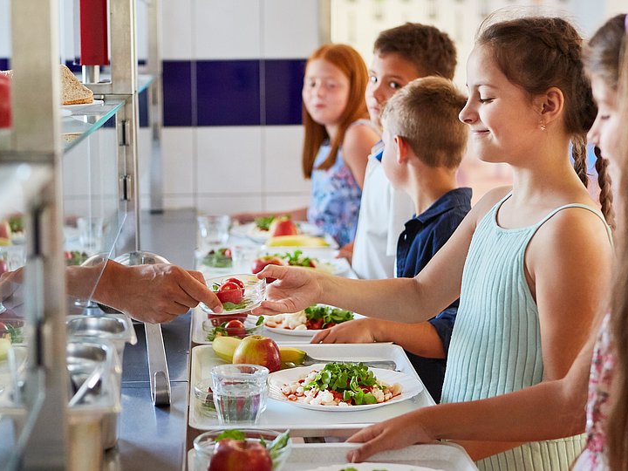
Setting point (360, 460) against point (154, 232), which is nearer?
point (360, 460)

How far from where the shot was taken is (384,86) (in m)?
2.91

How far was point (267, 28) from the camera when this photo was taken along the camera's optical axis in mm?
4089

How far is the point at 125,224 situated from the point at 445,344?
77 centimetres

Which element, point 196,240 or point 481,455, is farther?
point 196,240

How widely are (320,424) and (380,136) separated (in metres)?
2.05

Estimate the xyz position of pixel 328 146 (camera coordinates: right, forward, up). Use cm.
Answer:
(6, 367, 35)

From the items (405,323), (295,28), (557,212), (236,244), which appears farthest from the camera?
(295,28)

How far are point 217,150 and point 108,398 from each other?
3.41 meters

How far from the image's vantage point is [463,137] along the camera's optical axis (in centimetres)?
240

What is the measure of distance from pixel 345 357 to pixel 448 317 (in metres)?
0.34

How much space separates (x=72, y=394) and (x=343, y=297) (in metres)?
1.15

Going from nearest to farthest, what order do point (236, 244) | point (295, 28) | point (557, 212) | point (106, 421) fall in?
point (106, 421), point (557, 212), point (236, 244), point (295, 28)

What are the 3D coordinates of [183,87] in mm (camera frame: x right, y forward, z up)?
(-585, 4131, 663)

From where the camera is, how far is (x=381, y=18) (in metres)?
4.42

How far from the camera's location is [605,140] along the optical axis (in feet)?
3.87

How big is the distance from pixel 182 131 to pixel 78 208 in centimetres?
323

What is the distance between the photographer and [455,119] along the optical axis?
2.40 m

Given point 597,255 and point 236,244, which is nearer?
point 597,255

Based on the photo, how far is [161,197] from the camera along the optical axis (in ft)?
13.6

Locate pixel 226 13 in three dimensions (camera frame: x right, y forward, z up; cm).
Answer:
(-38, 405, 97)

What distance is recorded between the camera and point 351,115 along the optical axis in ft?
11.6

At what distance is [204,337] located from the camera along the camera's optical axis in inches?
79.2
